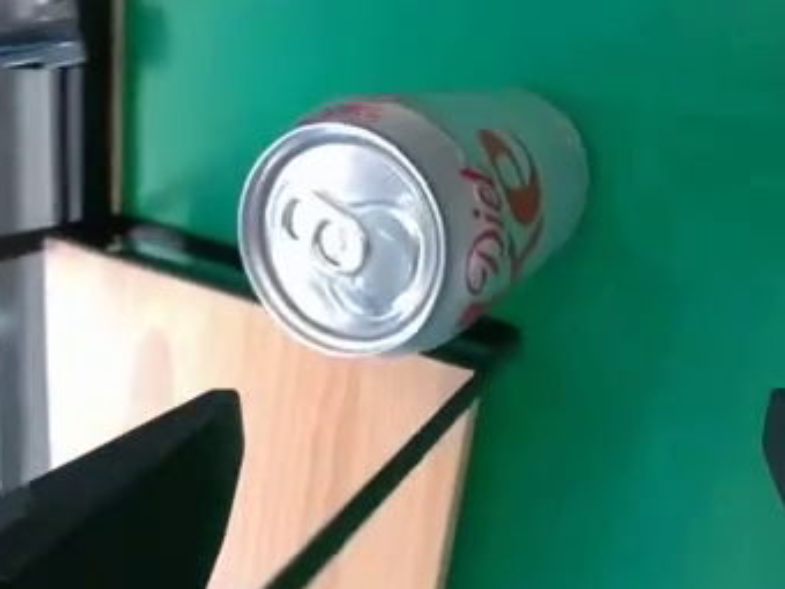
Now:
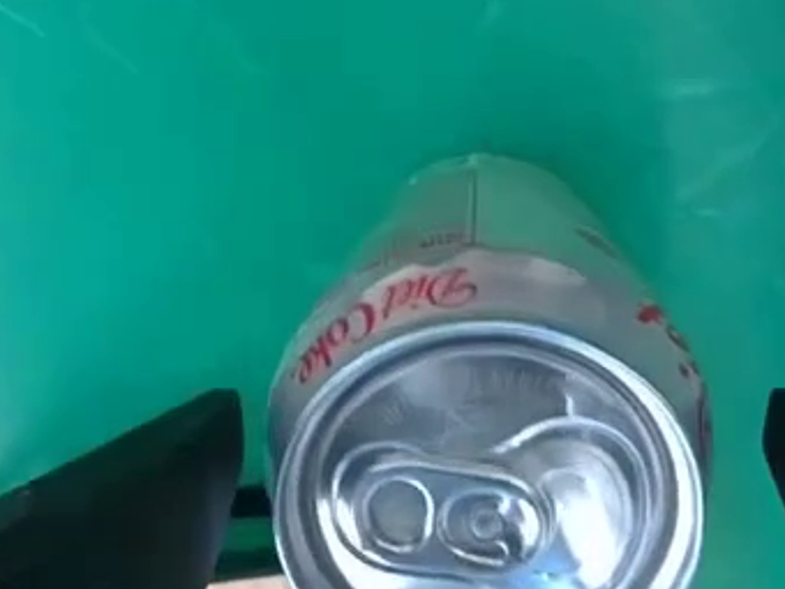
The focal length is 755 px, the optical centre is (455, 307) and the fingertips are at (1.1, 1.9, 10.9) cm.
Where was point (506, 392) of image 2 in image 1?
[376, 180]
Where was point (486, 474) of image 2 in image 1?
[345, 216]
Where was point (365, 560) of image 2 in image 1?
[277, 240]
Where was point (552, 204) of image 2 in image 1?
[508, 121]
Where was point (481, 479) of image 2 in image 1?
[342, 217]
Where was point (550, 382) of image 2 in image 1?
[398, 184]
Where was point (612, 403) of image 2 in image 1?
[422, 207]
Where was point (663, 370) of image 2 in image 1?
[459, 205]
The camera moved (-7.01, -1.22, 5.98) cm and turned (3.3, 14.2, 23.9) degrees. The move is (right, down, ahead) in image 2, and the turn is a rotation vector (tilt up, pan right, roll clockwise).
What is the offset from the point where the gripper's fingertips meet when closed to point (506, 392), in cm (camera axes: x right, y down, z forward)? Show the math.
In image 1: (376, 180)
Lens distortion: small
Without the rotation = (376, 180) rotated by (-3.3, -14.2, -23.9) degrees = (145, 302)
Disparity in x = 145 - 506 = -361 px
Pixels from centre = 145 - 455 = -310 px
Depth = (focal length * move right - pixels from centre * move ahead) / disparity = (755 * (-7.01) - (-310) * 5.98) / (-361) = (-5292.55 - (-1853.8)) / (-361) = -3438.75 / (-361) = 9.5 cm
Right of the camera = (x - centre x) * depth / focal length = (506 - 455) * 9.5 / 755 = 0.6 cm
Down from the camera = (y - centre y) * depth / focal length = (392 - 307) * 9.5 / 755 = 1.1 cm
Offset = (right, down, depth) - fingertips = (0.6, 1.1, 9.5) - (1.1, 1.9, 10.9) = (-0.5, -0.8, -1.4) cm
Between the fingers? maybe
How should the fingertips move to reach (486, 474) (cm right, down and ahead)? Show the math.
In image 1: (345, 216)
Lens distortion: small
Without the rotation = (345, 216) rotated by (-3.3, -14.2, -23.9) degrees = (128, 350)
Disparity in x = 128 - 486 = -358 px
Pixels from centre = 128 - 455 = -327 px
Depth = (focal length * move right - pixels from centre * move ahead) / disparity = (755 * (-7.01) - (-327) * 5.98) / (-358) = (-5292.55 - (-1955.46)) / (-358) = -3337.09 / (-358) = 9.3 cm
Right of the camera = (x - centre x) * depth / focal length = (486 - 455) * 9.3 / 755 = 0.4 cm
Down from the camera = (y - centre y) * depth / focal length = (474 - 307) * 9.3 / 755 = 2.1 cm
Offset = (right, down, depth) - fingertips = (0.4, 2.1, 9.3) - (1.1, 1.9, 10.9) = (-0.7, 0.2, -1.6) cm
Between the fingers? yes
